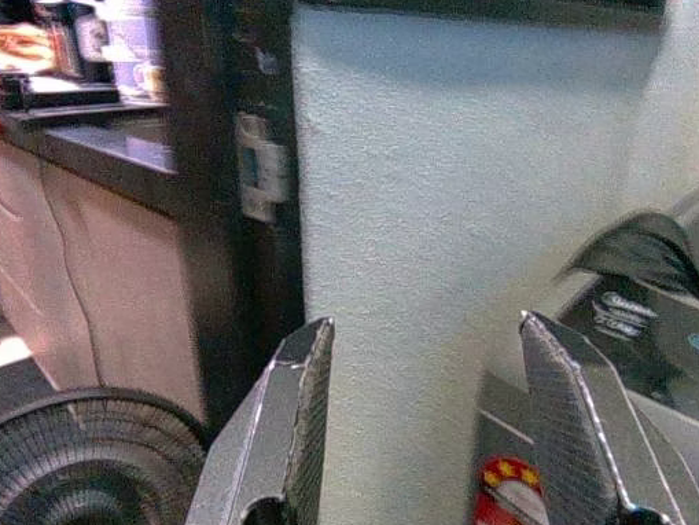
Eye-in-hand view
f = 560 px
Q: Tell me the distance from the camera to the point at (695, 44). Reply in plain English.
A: That's 75.2 centimetres.
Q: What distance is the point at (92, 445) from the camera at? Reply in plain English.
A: It's 63.0 centimetres away.
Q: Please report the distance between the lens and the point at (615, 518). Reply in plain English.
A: It's about 6.7 centimetres away.
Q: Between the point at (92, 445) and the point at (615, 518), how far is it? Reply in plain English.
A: It's about 67.0 centimetres.
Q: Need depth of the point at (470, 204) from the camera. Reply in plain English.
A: Close to 53.3 centimetres.
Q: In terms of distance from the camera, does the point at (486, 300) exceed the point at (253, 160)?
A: Yes.
